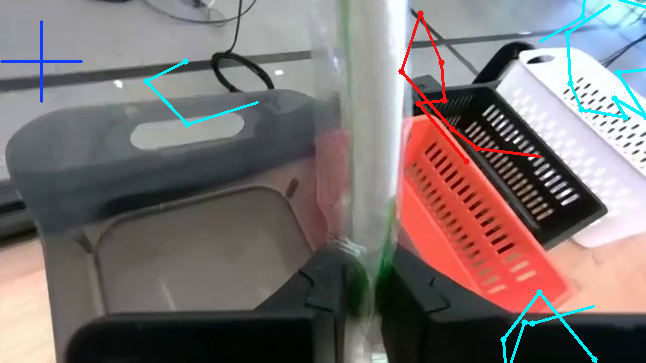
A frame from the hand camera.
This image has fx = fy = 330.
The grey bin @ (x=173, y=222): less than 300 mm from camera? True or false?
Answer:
true
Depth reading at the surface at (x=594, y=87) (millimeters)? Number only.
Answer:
372
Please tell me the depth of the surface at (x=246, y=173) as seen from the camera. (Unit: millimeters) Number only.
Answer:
228
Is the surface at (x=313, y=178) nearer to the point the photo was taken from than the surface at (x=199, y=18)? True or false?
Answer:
true
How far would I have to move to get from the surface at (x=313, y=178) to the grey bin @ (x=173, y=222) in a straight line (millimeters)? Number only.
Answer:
93
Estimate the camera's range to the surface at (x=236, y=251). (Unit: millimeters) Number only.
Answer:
205
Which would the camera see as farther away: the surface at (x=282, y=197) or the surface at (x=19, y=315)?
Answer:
surface at (x=282, y=197)
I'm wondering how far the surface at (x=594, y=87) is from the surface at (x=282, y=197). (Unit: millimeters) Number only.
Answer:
386
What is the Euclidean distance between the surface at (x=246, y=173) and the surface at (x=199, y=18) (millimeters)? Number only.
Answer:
1854
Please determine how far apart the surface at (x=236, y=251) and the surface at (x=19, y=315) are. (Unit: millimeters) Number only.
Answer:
106
